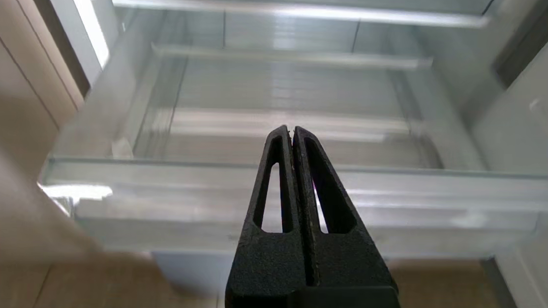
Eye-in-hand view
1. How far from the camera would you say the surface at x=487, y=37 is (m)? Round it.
approx. 0.41 m
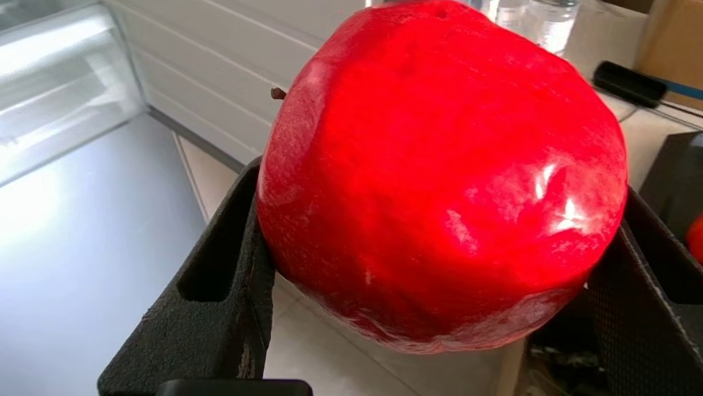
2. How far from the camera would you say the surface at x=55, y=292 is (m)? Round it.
approx. 0.81 m
